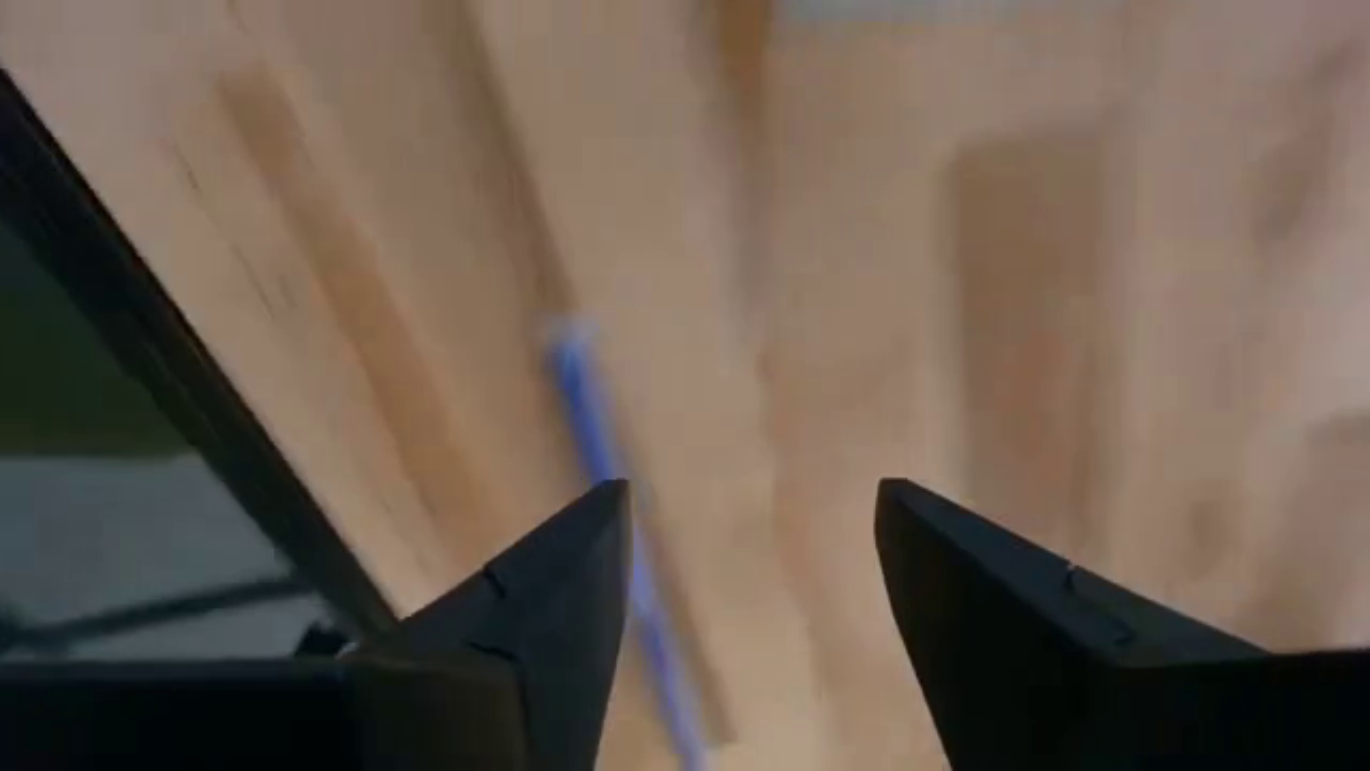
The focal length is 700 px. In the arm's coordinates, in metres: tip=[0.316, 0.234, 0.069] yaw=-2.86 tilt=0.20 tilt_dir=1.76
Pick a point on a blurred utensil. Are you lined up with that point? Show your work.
Blurred utensil: at (585, 410)
Going straight down, the gripper lands at: (745, 317)
Gap right in the image ~ -0.040 m
Gap up in the image ~ -0.026 m
Image right, in the arm's axes = (cos(yaw), sin(yaw)) = (cos(-2.86), sin(-2.86)) = (-0.961, -0.278)
Image up, in the arm's axes = (-sin(yaw), cos(yaw)) = (0.278, -0.961)
Move = gap right * image right + gap up * image up = -0.040 * (-0.961, -0.278) + (-0.026) * (0.278, -0.961) = (0.031, 0.036) m
Target = tip + move = (0.316, 0.234) + (0.031, 0.036) = (0.347, 0.270) m
Distance to move = sqrt(0.031**2 + 0.036**2) = 0.048 m
Lined up (within 0.02 m)? 0.048 >= 0.02, so no
